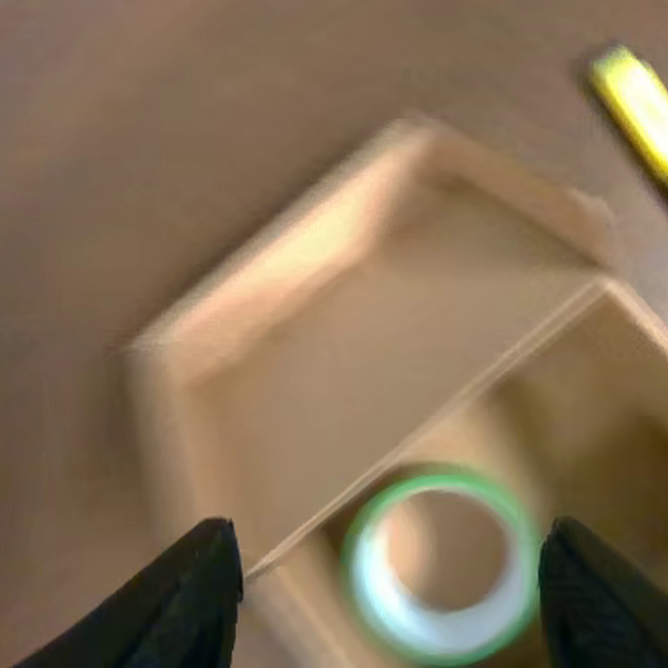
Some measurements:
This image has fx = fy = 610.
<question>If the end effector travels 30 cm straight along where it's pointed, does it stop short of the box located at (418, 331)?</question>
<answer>No</answer>
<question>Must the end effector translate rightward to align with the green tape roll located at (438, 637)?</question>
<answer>Yes</answer>
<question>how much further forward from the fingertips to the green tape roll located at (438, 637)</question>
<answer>It's 142 mm.</answer>
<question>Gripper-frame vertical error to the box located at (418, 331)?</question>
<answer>Move the gripper 48 mm down.</answer>
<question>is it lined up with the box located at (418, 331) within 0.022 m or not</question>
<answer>No</answer>
